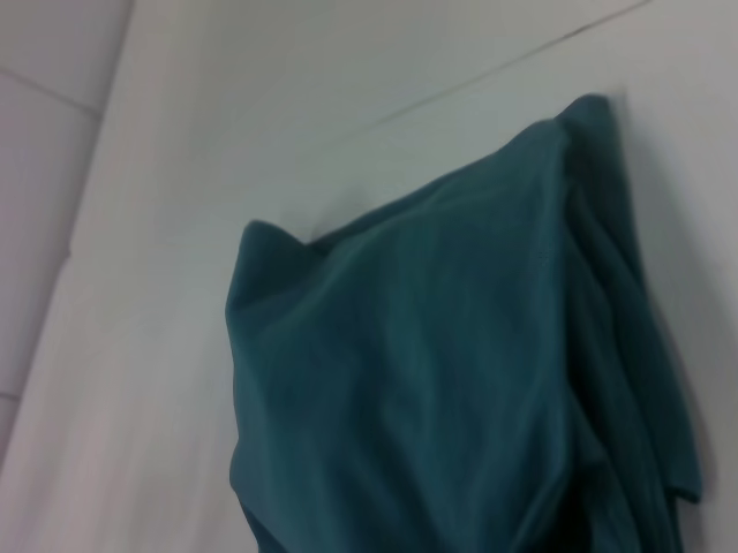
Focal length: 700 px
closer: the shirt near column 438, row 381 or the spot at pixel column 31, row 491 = The shirt near column 438, row 381.
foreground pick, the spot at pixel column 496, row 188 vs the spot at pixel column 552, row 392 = The spot at pixel column 552, row 392.
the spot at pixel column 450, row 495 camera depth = 26.5 cm.
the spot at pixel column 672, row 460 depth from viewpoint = 25.2 cm.
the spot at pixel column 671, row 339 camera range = 27.8 cm.
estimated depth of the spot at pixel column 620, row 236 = 30.3 cm.
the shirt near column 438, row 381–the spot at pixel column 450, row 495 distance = 4.5 cm.
